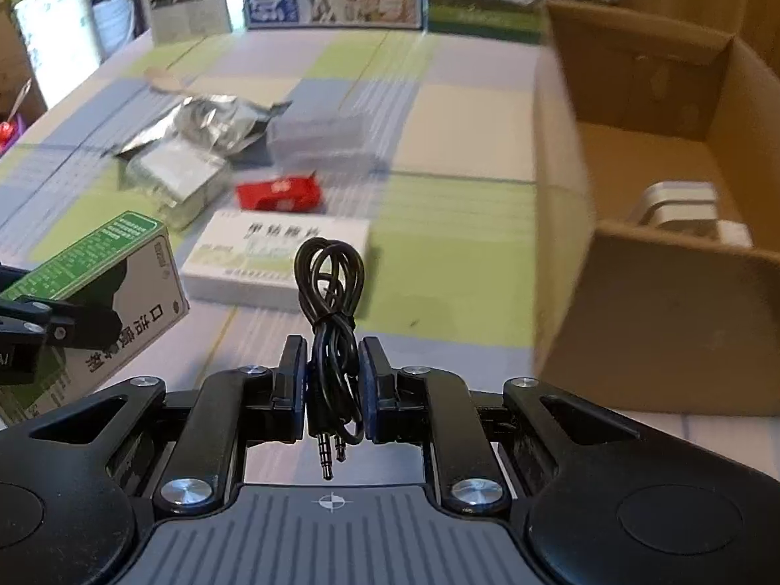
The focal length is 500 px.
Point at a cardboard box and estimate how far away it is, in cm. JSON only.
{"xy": [647, 320], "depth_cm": 18.7}
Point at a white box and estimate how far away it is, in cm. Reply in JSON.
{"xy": [241, 260], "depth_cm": 32.4}
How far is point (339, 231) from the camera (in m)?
0.34
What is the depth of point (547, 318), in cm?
24.8
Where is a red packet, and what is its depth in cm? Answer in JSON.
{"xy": [286, 194], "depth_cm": 38.2}
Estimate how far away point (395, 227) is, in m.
0.37
